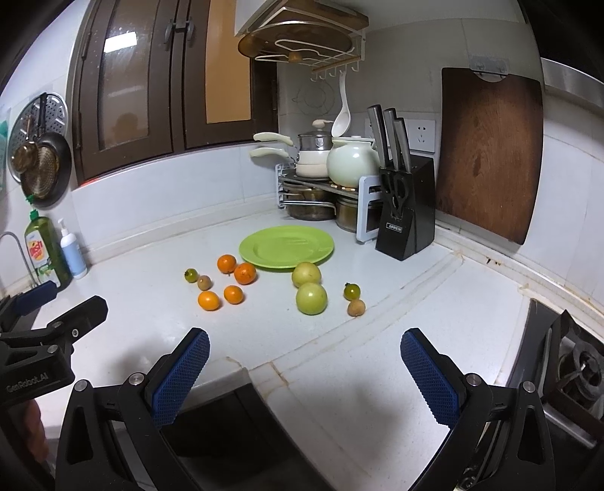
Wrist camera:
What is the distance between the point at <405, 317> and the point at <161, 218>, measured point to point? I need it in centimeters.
71.4 centimetres
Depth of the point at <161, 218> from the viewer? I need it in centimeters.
62.6 centimetres
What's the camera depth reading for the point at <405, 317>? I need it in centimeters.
33.8 centimetres
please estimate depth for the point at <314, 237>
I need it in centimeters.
58.1 centimetres
